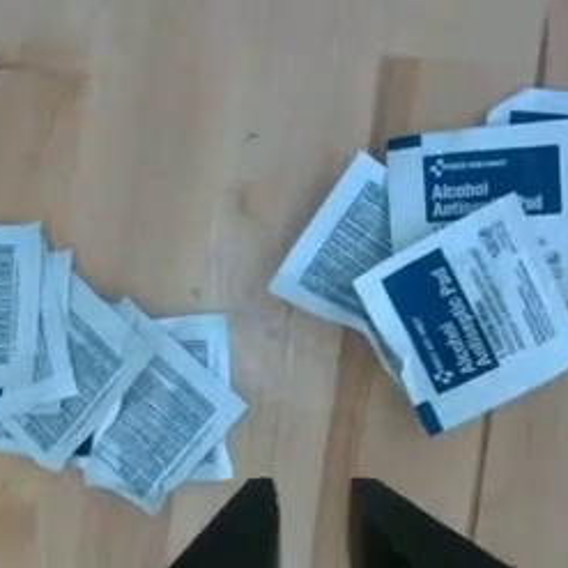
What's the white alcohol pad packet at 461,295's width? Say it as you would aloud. Forty-six millimetres
